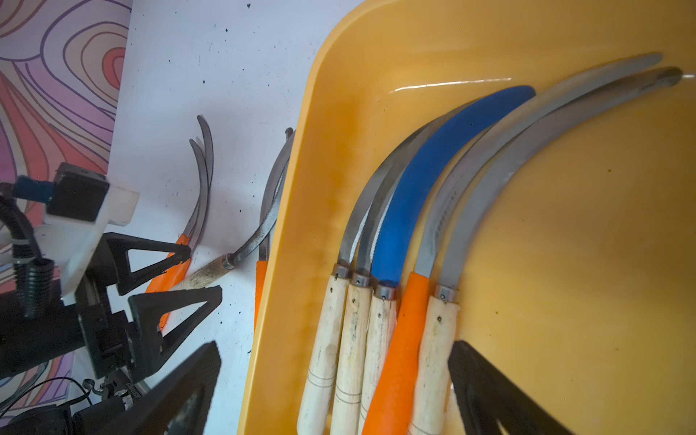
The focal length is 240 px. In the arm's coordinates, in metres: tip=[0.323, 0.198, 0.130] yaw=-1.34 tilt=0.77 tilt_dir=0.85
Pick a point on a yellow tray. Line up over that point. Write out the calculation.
Yellow tray: pixel (564, 264)
Spot straight below the gripper: (403, 308)
Offset right in the picture ≈ 0.097 m
Offset up in the picture ≈ 0.032 m
Picture right, in the arm's axes = (cos(yaw), sin(yaw)) = (cos(-1.34), sin(-1.34)) = (0.229, -0.973)
Picture up, in the arm's axes = (-sin(yaw), cos(yaw)) = (0.973, 0.229)
Move = offset right · picture right + offset up · picture up = 0.097 · (0.229, -0.973) + 0.032 · (0.973, 0.229) = (0.053, -0.087) m
New position = tip + move = (0.323, 0.198) + (0.053, -0.087) = (0.376, 0.111) m
Length of the move = √(0.053² + (-0.087)²) = 0.102 m
Lined up already (within 0.02 m)? 0.102 ≥ 0.02, so no
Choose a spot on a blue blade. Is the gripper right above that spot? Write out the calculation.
Blue blade: pixel (433, 181)
Spot straight below the gripper: (403, 308)
Offset right in the picture ≈ 0.024 m
Offset up in the picture ≈ 0.088 m
Picture right, in the arm's axes = (cos(yaw), sin(yaw)) = (cos(-1.34), sin(-1.34)) = (0.229, -0.973)
Picture up, in the arm's axes = (-sin(yaw), cos(yaw)) = (0.973, 0.229)
Move = offset right · picture right + offset up · picture up = 0.024 · (0.229, -0.973) + 0.088 · (0.973, 0.229) = (0.091, -0.003) m
New position = tip + move = (0.323, 0.198) + (0.091, -0.003) = (0.414, 0.195) m
Length of the move = √(0.091² + (-0.003)²) = 0.091 m
Lined up (within 0.02 m)? 0.091 ≥ 0.02, so no
